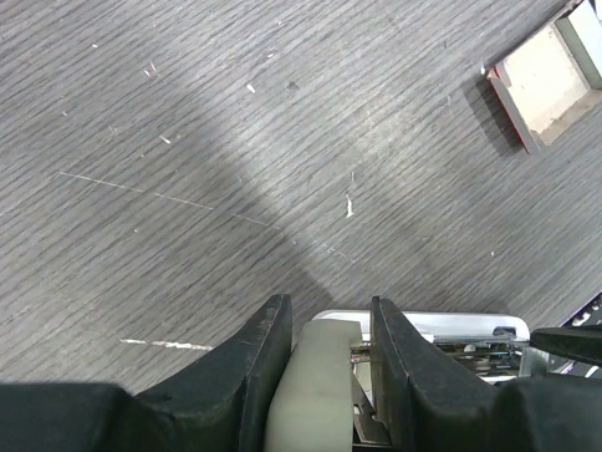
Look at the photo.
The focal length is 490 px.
far object the spot at pixel [386, 328] vs the spot at pixel [353, 82] ... the spot at pixel [353, 82]
true distance the spot at pixel [386, 328] to the spot at pixel [163, 316] ... 101 millimeters
sensor-to-spot at pixel [510, 193] distance ... 210 millimeters
depth at the spot at pixel [453, 96] ... 196 millimeters
